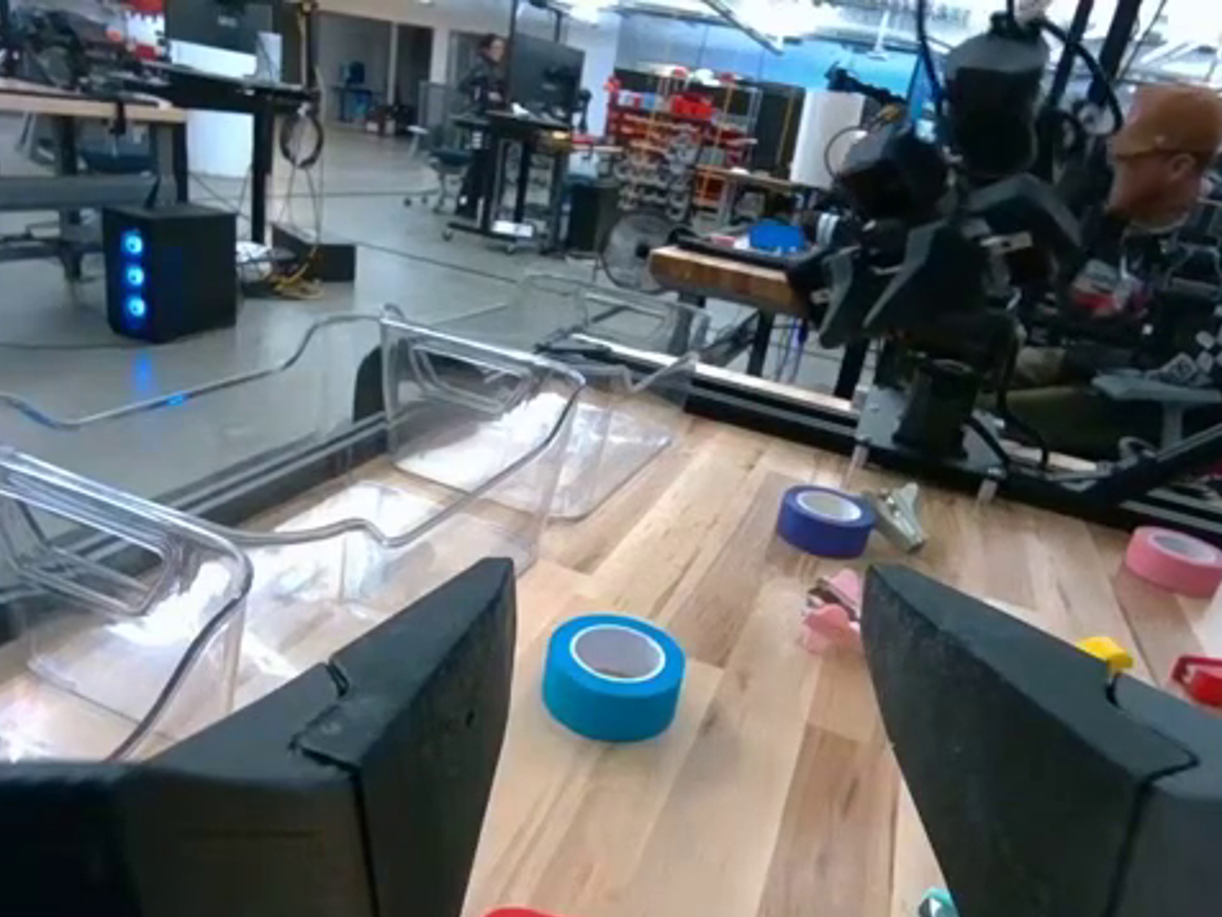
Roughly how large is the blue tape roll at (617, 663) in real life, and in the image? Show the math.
True span ≈ 5.8 cm
Edges: (544, 666), (678, 690)
Span in pixels = √((678 − 544)² + (690 − 666)²) = 136 px
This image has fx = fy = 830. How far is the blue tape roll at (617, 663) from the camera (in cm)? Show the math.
Distance from the camera = focal length × true span ÷ span in pixels = 830 × 5.8 ÷ 136 = 35.4 cm
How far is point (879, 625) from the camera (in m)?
0.102
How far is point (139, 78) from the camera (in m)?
3.651
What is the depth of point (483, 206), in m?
4.986
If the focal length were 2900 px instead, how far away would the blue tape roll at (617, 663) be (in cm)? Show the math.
Distance from the camera = focal length × true span ÷ span in pixels = 2900 × 5.8 ÷ 136 = 123.7 cm
